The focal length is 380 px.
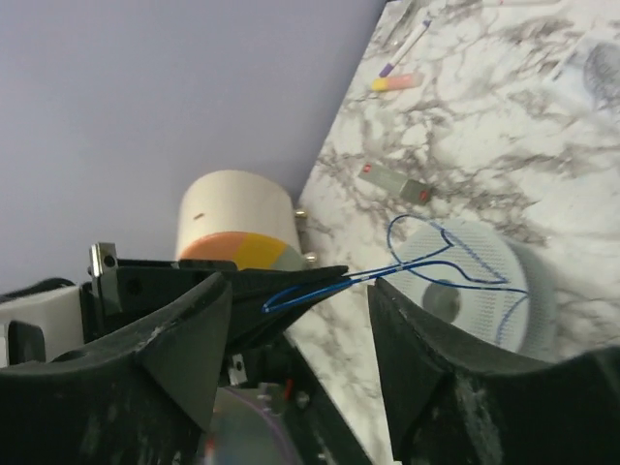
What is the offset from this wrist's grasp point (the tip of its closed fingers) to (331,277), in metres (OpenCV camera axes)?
(0.016, 0.004, 0.063)

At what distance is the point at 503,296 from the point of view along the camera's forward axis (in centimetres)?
38.1

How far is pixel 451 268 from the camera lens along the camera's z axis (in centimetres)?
43.9

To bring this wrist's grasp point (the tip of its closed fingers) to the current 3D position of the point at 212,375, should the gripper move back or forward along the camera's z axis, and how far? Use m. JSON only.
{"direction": "back", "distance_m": 0.027}

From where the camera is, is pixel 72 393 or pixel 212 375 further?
pixel 212 375

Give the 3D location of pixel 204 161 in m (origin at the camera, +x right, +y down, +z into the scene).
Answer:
(-0.234, -0.160, 0.823)

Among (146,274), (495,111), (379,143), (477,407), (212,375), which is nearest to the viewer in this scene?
(477,407)

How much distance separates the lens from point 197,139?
0.80 meters

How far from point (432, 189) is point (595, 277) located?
251 millimetres

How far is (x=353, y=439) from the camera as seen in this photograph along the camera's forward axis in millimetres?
583

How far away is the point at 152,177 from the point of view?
789mm

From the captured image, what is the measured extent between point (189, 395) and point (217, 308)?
0.03 metres

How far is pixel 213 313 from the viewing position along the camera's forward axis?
0.410 ft

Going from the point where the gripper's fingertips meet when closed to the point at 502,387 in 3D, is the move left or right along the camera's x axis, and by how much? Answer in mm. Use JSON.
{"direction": "right", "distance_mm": 28}

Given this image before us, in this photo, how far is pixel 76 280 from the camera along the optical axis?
0.81 metres

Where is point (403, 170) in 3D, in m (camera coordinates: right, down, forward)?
(0.152, -0.110, 0.639)

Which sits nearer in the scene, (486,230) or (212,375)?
(212,375)

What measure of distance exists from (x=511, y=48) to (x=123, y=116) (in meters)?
0.67

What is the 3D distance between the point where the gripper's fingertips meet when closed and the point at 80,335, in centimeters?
11.4

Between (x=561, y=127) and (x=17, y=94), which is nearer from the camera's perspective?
(x=561, y=127)

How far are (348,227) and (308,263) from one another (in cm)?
11.7

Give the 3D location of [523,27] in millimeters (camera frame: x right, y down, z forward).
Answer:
(289, -285, 514)

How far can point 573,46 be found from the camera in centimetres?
45.1

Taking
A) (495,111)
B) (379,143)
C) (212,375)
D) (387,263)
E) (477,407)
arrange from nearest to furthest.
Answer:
(477,407) → (212,375) → (495,111) → (387,263) → (379,143)

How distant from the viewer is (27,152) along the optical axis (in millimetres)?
680

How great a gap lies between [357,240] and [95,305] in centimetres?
54.7

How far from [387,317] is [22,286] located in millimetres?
903
